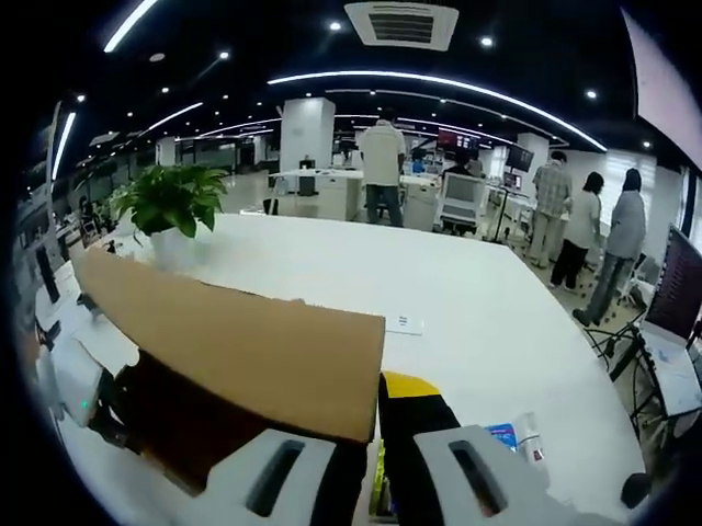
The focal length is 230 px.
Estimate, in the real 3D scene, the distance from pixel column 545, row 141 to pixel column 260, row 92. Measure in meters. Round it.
roughly 7.28 meters

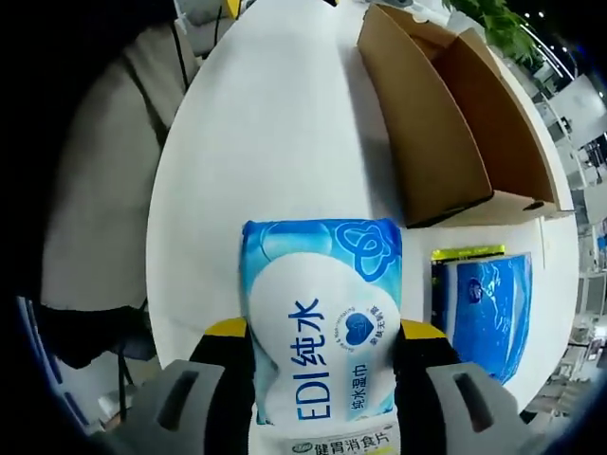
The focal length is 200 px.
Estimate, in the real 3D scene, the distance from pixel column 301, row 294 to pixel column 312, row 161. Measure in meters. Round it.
roughly 0.11 meters

